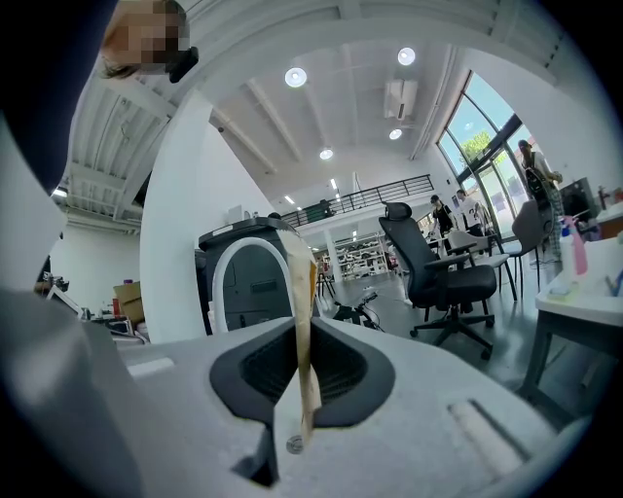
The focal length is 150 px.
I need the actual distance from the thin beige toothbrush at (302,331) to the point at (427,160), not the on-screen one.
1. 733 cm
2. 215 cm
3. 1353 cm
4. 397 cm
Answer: 1
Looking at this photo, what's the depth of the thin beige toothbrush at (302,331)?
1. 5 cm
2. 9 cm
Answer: 2
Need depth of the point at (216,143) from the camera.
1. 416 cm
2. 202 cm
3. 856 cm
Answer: 2
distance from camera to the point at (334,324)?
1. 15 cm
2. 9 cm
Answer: 2
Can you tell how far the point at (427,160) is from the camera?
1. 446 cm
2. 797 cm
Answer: 1
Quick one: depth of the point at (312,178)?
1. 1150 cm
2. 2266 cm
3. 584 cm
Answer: 3
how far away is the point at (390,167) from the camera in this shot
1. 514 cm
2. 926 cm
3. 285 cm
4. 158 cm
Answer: 1
